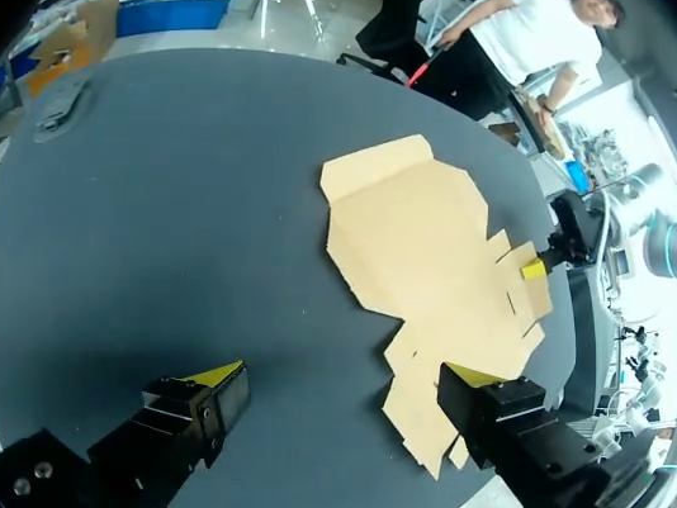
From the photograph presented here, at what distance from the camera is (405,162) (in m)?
0.33

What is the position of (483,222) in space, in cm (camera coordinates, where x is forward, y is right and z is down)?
(36.5, 22.2, -5.2)

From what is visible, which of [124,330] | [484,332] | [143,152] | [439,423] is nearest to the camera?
[124,330]

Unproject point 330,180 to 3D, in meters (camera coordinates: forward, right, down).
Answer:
(0.272, -0.009, -0.077)

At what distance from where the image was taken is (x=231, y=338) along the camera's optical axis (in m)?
0.19

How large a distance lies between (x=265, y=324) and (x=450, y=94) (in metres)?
1.37

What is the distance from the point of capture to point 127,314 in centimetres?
15.5

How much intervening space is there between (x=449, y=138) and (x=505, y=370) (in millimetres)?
404

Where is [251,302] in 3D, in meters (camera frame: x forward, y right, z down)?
(0.205, -0.070, 0.038)

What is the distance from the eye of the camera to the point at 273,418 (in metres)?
0.18

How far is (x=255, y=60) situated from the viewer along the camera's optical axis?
28.5 cm

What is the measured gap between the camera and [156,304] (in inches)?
6.66

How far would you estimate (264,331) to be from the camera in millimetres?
202

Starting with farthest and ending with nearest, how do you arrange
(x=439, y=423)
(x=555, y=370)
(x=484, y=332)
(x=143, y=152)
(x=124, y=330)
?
(x=555, y=370) → (x=484, y=332) → (x=439, y=423) → (x=143, y=152) → (x=124, y=330)

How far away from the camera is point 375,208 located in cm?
28.6

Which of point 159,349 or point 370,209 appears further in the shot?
point 370,209

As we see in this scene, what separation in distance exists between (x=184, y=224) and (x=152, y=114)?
14.4 cm

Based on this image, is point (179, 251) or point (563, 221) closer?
point (179, 251)

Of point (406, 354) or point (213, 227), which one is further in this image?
point (406, 354)

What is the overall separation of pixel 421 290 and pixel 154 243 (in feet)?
0.87

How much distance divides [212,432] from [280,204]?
0.20 metres

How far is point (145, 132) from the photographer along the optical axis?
0.20 metres

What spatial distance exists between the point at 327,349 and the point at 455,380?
0.15 m
